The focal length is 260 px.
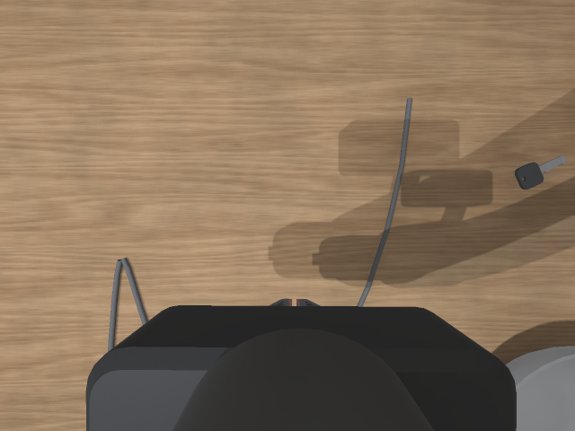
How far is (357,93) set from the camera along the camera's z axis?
245 mm

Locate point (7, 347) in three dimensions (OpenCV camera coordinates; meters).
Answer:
(-0.262, 0.124, 0.247)

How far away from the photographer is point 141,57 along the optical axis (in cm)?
24.2

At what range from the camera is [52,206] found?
0.244 meters

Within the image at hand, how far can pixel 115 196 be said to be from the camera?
24.5 cm

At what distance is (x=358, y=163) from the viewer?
0.247 meters

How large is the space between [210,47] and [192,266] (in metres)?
0.203

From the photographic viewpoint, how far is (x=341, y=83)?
0.803 feet

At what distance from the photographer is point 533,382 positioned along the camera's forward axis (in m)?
0.251

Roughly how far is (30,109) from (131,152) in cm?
9.9

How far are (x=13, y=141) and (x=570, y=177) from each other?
0.521m

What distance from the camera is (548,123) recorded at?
0.815ft

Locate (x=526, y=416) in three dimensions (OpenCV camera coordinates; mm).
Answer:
(228, 192, 251)

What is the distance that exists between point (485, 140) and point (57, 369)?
17.99 inches
